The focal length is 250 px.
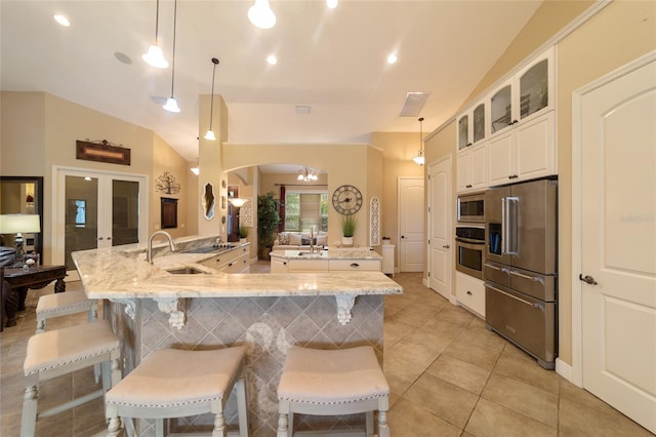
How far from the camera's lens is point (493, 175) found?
2916 millimetres

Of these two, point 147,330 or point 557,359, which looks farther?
point 557,359

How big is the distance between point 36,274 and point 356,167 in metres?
5.09

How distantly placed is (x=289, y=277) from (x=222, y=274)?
1.46 ft

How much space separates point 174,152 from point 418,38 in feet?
21.9

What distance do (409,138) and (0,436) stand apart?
22.5 feet

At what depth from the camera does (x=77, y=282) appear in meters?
4.88

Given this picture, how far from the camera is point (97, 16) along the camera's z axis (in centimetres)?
318

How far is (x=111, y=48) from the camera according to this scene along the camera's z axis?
3631 mm

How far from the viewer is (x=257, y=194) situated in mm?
7883

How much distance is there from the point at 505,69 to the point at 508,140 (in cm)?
192

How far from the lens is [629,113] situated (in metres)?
1.66

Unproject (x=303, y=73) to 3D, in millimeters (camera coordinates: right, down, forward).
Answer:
(-401, -2416, 4113)

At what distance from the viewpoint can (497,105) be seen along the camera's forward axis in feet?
9.64

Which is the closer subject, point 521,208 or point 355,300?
point 355,300

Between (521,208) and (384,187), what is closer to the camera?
(521,208)

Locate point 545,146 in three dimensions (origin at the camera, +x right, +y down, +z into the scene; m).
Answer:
(1.99, -0.66, 2.25)

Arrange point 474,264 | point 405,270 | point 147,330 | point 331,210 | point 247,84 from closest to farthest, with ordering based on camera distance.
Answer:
1. point 147,330
2. point 474,264
3. point 247,84
4. point 331,210
5. point 405,270

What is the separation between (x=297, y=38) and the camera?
11.3 feet

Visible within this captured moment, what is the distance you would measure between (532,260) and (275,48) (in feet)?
13.6

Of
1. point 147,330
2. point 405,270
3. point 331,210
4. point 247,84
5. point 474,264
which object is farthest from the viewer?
point 405,270

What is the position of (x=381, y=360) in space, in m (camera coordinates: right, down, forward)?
(0.31, 0.83, 1.44)

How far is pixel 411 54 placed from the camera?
376 centimetres
